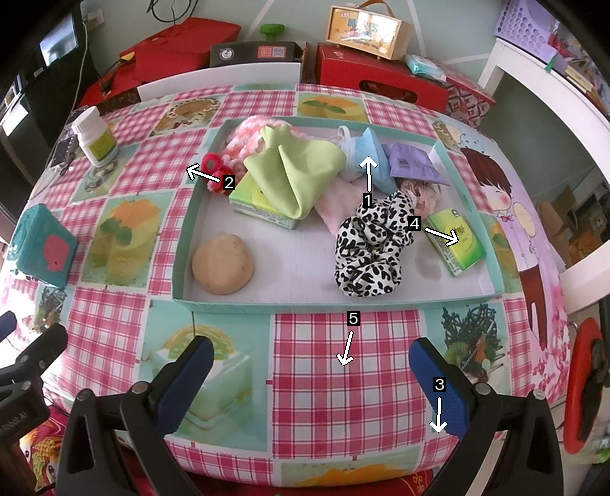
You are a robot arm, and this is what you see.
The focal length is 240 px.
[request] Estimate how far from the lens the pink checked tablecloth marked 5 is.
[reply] 16.2 cm.
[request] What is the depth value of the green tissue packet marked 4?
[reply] 18.6 cm.
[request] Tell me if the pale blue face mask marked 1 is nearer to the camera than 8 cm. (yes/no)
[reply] No.
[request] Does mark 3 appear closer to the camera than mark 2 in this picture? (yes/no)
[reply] Yes.
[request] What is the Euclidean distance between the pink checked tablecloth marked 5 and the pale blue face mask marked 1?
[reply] 18.1 cm.
